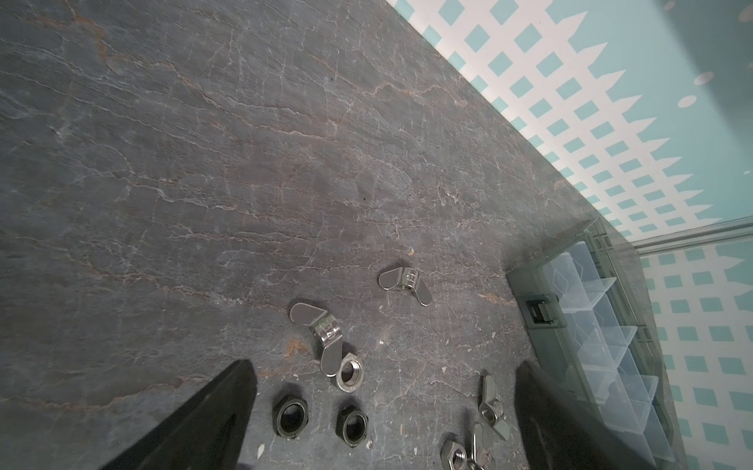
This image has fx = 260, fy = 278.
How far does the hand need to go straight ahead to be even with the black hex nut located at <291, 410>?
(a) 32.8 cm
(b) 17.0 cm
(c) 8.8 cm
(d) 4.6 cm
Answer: (d)
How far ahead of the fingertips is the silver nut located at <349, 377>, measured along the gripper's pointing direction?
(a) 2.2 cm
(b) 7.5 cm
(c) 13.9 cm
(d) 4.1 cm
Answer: (b)
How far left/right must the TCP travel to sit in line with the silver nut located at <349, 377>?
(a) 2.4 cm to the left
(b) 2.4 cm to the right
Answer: (a)
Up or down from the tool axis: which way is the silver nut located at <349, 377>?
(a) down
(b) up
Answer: (a)
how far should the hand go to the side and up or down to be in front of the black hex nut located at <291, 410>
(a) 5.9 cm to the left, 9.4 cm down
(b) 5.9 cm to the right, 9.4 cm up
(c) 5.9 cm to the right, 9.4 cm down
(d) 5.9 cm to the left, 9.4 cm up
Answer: (a)
